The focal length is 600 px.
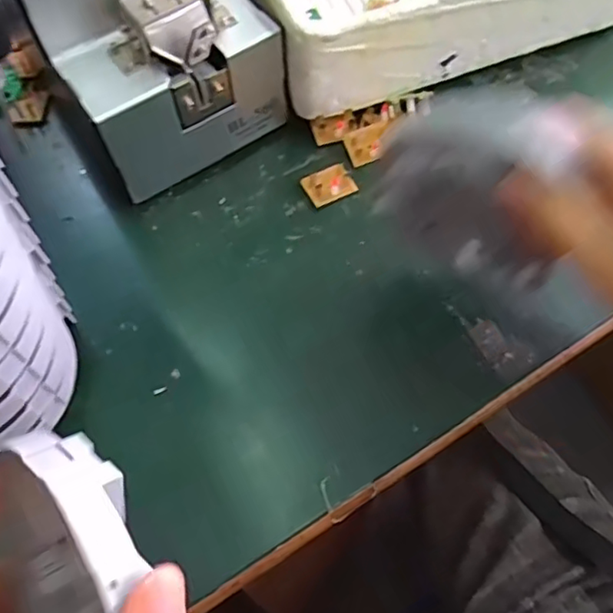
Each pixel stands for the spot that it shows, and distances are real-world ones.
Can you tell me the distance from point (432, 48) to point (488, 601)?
411 mm

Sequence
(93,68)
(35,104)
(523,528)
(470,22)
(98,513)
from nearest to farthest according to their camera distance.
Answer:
(98,513), (93,68), (470,22), (35,104), (523,528)

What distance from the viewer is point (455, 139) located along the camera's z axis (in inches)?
10.04

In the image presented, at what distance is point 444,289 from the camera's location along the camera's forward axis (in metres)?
0.351

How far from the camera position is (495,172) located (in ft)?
0.834

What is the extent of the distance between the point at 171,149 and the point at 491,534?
391mm

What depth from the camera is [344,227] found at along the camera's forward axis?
14.84 inches

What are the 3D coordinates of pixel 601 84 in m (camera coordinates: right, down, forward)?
(0.218, -0.163, 0.441)

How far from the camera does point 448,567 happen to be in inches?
21.24

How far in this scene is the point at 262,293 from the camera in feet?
1.231

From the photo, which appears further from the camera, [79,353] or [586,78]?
[586,78]

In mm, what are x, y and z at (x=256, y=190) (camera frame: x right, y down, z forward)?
(-33, -77, 397)

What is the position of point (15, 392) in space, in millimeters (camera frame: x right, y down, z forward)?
(-133, 39, 274)

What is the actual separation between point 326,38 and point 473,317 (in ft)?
0.590

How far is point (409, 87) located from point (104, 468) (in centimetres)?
33.5

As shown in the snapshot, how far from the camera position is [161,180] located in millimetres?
388

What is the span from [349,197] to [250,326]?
10.4 cm

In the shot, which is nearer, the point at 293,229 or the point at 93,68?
the point at 93,68

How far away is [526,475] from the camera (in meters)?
0.522

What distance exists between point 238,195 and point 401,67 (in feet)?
0.441

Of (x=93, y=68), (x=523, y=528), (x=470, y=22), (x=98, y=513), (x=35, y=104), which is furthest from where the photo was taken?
(x=523, y=528)

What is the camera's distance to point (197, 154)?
0.390 metres

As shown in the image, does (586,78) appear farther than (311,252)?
Yes
